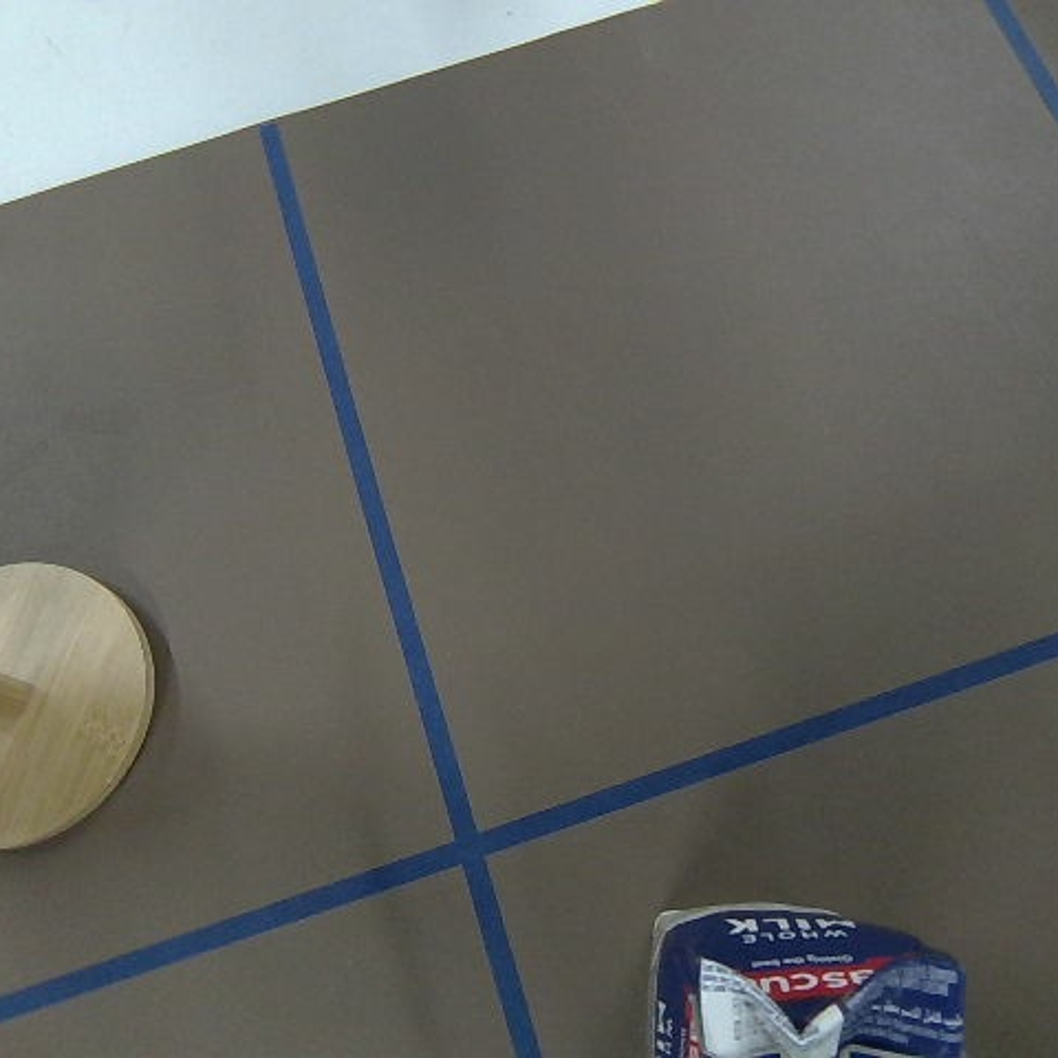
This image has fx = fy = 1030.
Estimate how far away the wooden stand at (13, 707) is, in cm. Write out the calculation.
Real size ~ 12.6 cm
Endpoints: (13, 567), (13, 847)
Apparent size = 847 - 567 = 280 px
Distance = focal length * real size / apparent size = 1030 * 12.6 / 280 = 46.4 cm
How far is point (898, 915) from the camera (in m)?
0.422
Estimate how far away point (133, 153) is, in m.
0.573
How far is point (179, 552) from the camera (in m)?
0.489
